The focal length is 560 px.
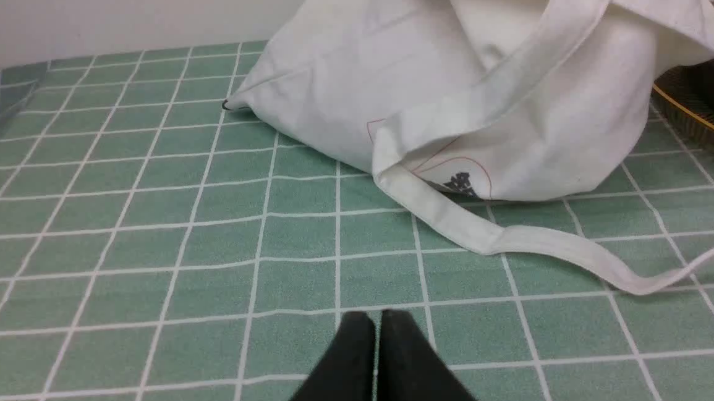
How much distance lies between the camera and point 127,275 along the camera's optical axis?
12.57 inches

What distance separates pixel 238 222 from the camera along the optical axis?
0.346 m

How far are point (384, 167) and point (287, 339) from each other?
0.102 metres

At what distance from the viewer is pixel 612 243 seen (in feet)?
1.019

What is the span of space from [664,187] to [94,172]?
37.7 cm

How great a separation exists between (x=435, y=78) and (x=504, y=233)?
0.305ft

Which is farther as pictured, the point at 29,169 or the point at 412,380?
the point at 29,169

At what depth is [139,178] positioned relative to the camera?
1.275ft

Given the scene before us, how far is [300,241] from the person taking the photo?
329 millimetres

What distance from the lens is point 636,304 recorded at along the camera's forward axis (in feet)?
0.907

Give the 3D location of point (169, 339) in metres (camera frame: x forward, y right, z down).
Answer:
(0.283, -0.095, 0.071)

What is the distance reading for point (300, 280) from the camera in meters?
0.306

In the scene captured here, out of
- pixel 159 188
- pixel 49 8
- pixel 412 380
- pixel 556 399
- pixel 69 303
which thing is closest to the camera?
pixel 412 380

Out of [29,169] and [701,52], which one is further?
[29,169]

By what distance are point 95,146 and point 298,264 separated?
0.679 feet

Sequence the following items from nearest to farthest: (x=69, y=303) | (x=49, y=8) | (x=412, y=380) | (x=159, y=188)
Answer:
(x=412, y=380), (x=69, y=303), (x=159, y=188), (x=49, y=8)

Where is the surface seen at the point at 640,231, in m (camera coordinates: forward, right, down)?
(0.316, 0.161, 0.018)

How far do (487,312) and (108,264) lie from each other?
0.216 m

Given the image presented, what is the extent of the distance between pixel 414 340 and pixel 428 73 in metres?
0.213

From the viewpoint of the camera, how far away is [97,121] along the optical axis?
448 millimetres

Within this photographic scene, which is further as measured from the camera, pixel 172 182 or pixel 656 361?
pixel 172 182

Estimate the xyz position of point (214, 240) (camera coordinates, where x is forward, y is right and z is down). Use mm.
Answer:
(336, -86, 24)

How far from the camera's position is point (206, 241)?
13.21 inches
